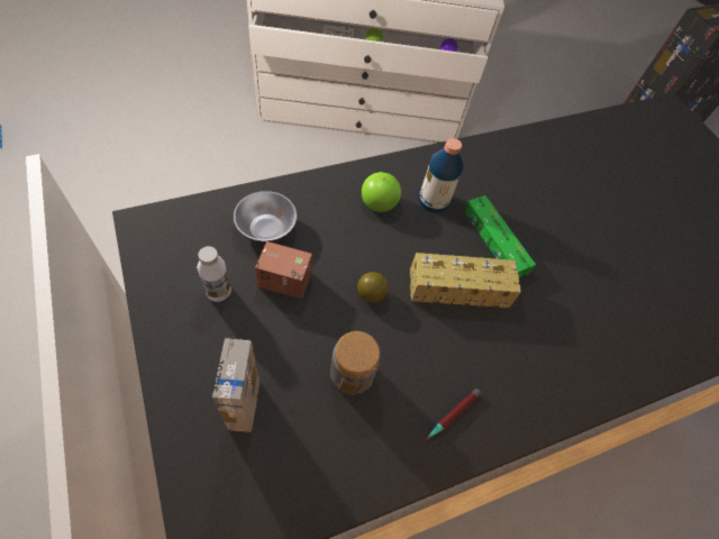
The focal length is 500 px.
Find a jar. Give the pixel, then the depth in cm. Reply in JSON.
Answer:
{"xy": [355, 363], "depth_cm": 77.7}

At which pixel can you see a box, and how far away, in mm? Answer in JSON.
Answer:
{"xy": [464, 280], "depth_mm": 924}

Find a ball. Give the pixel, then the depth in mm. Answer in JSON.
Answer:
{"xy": [372, 286], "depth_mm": 909}

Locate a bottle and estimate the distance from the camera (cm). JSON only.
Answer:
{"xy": [442, 177], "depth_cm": 99.1}

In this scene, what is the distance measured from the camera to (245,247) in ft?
3.24

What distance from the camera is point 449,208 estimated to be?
1094mm

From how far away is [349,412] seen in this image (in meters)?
0.84

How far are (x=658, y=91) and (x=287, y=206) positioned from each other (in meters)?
1.99

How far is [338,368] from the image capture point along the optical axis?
2.589 feet

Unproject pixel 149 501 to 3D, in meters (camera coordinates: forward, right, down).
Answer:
(0.957, -0.399, 0.442)

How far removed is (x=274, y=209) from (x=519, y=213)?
53.2cm

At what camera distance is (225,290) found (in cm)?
90.4

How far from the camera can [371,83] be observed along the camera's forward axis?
6.644ft

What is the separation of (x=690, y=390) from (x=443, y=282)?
136.9cm

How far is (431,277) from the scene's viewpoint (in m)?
0.92

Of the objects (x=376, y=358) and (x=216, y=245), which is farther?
(x=216, y=245)

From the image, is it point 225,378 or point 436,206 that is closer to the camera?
point 225,378

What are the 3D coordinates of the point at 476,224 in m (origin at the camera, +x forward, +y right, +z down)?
(1.062, 0.248, -0.096)

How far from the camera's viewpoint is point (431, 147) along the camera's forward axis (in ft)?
3.89

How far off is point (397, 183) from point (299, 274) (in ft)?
0.97

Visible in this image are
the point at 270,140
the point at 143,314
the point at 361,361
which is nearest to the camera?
the point at 361,361
